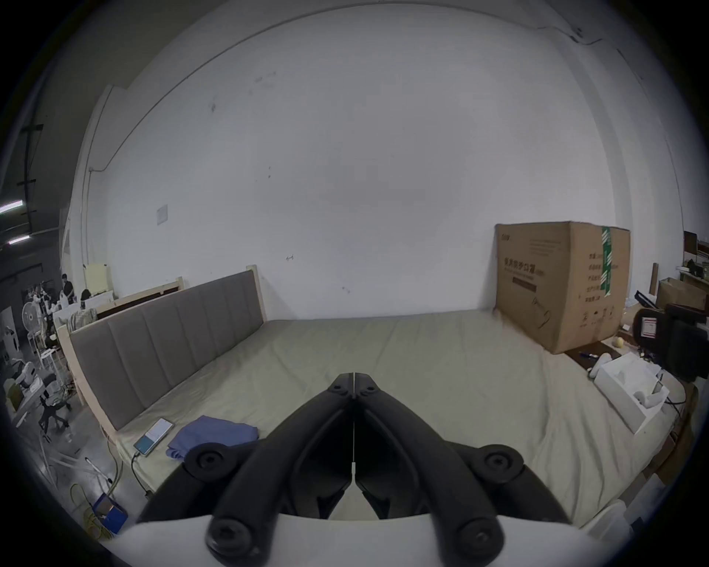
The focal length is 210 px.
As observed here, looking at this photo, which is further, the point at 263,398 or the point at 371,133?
the point at 371,133

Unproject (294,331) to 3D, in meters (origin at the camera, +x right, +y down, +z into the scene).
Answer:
(-0.339, 0.265, 1.124)

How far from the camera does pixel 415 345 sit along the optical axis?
0.840m

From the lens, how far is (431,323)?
1.034m

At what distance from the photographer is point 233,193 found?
124.8 centimetres

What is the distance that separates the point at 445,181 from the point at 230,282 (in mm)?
1343

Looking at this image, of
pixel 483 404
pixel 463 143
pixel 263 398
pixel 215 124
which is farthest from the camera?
pixel 215 124

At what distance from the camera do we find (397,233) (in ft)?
3.780

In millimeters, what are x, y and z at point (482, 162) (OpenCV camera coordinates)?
(763, -729, 963)

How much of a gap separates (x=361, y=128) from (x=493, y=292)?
1.285 meters

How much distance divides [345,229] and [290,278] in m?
0.472

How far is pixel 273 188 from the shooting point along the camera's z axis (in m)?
1.199

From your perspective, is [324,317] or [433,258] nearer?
[433,258]

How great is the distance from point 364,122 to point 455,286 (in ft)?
3.727

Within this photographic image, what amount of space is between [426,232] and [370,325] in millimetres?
607

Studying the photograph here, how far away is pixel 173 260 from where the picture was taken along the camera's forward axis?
1469mm

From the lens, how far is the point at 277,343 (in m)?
0.987

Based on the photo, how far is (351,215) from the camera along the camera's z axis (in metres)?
1.169

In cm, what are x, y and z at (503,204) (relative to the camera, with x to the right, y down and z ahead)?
(89.3, -48.1, 99.8)

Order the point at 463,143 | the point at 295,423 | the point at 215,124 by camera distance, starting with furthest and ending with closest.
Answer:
the point at 215,124, the point at 463,143, the point at 295,423

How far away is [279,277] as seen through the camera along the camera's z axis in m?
1.319

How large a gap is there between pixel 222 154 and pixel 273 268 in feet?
3.307

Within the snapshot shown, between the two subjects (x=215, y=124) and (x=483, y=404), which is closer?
(x=483, y=404)
